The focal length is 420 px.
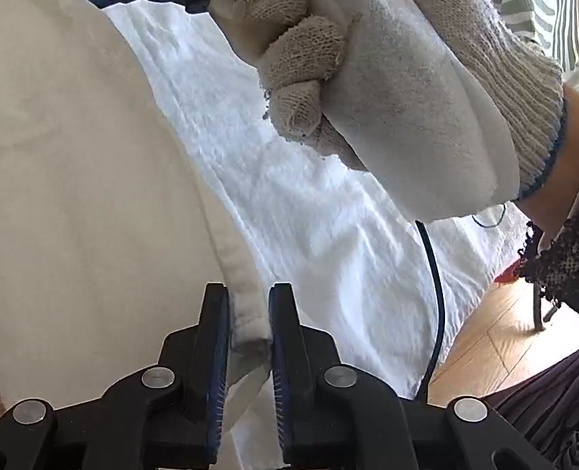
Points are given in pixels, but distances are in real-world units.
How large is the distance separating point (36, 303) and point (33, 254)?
0.020 m

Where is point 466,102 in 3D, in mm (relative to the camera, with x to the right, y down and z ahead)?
(54, -38, 113)

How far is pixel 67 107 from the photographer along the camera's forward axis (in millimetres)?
167

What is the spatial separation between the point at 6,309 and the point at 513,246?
34.9 centimetres

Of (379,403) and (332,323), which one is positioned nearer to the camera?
(379,403)

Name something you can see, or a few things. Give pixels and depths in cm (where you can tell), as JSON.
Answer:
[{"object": "white shirt", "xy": [65, 115], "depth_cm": 16.5}, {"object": "black cable", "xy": [440, 300]}]

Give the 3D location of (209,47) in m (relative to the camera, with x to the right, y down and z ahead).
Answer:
(-0.053, -0.127, 0.262)

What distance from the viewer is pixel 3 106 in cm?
15.8

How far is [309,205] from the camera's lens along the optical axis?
22.7 cm

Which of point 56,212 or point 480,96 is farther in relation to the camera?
point 56,212

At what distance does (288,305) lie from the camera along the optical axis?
0.108 m

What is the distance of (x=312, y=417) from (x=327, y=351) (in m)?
0.020

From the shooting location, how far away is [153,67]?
0.228m

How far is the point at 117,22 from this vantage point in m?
0.235

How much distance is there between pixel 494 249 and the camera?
290 millimetres

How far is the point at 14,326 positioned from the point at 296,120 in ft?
0.406

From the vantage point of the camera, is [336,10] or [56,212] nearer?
[336,10]

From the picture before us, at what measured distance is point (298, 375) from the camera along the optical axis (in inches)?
3.31
